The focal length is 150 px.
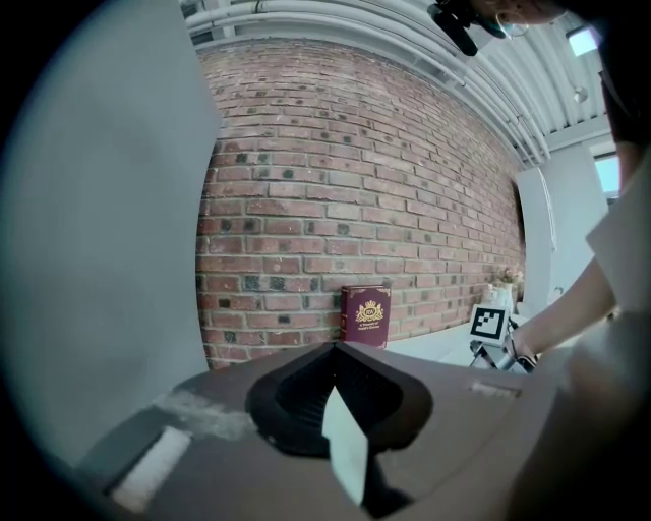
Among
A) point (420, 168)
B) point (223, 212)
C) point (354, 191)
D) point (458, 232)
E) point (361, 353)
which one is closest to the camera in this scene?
point (361, 353)

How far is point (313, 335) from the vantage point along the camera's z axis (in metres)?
0.469

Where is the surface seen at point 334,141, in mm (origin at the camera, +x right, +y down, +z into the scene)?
(20, -437, 467)

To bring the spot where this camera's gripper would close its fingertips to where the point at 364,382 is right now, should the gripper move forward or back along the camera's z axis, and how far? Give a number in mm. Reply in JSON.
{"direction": "back", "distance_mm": 39}

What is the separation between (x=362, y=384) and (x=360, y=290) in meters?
0.380

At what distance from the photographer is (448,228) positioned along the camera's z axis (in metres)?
0.574

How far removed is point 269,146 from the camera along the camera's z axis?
1.396ft

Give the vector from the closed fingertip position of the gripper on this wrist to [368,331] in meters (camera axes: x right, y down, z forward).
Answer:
(0.119, 0.160, 0.341)

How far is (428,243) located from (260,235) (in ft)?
2.026

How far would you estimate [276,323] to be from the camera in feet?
1.460

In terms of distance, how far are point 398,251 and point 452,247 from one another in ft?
1.031

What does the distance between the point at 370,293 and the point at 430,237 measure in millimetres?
364

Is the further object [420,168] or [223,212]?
[420,168]

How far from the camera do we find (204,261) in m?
0.398

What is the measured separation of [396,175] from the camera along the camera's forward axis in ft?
1.695

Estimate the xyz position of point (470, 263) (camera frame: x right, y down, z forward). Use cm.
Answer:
(72.0, -0.1, 61.5)

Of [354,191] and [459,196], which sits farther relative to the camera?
[459,196]

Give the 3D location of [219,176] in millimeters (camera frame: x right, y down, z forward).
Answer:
(-355, -283, 398)

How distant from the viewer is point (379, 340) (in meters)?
0.461

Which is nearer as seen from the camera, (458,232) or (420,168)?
(420,168)

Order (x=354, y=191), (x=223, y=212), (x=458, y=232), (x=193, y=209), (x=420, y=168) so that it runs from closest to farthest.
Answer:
(x=193, y=209)
(x=223, y=212)
(x=354, y=191)
(x=420, y=168)
(x=458, y=232)

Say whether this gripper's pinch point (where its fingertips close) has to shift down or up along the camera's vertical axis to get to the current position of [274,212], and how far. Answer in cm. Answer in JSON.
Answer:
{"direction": "up", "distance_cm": 20.9}

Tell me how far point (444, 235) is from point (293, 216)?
0.620m

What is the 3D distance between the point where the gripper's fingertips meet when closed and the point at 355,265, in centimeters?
39.3

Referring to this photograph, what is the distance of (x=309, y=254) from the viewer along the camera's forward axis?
466 mm

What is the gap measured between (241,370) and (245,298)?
16.68 inches

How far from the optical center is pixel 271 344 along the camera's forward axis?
17.39 inches
